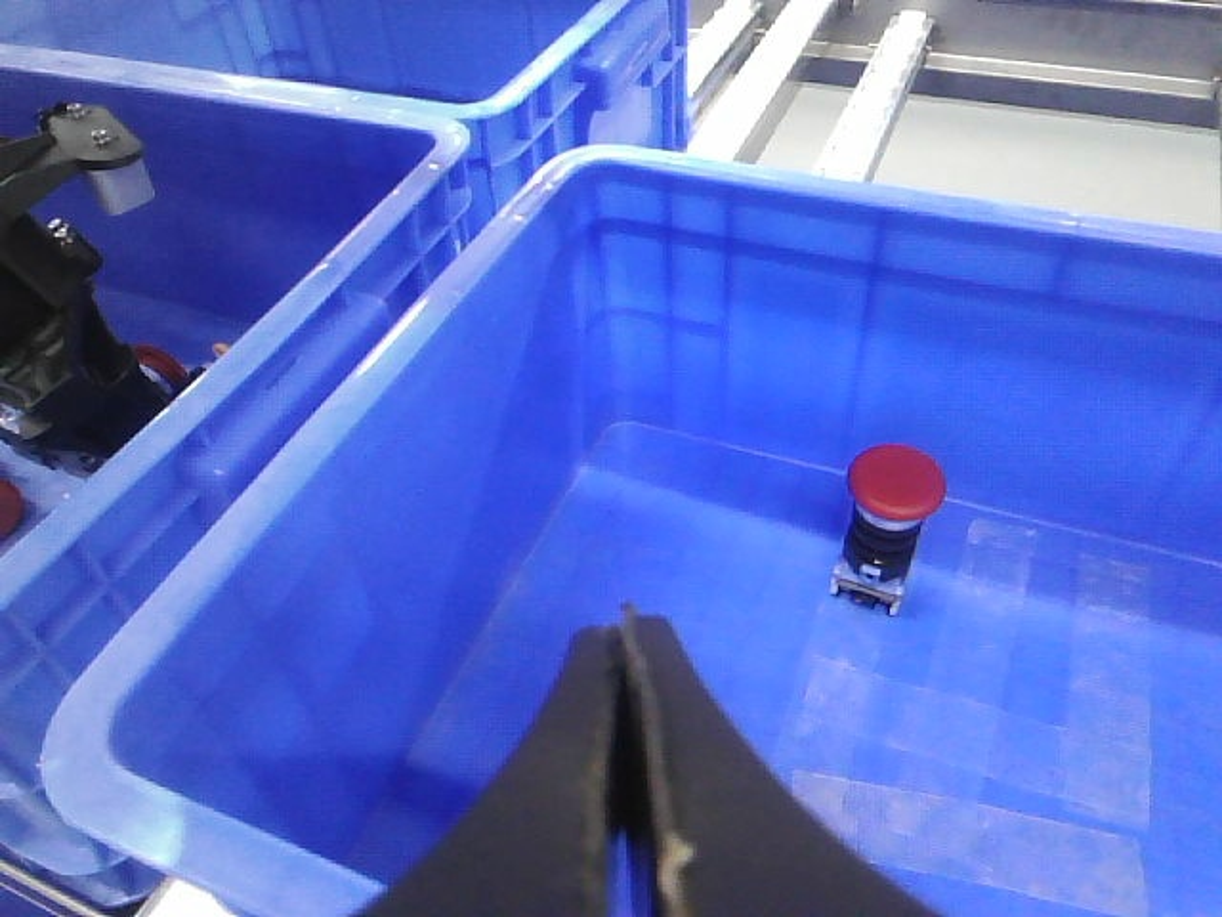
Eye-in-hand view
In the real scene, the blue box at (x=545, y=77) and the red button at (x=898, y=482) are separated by 11 in, point to point.
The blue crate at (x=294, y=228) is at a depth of 21 in.
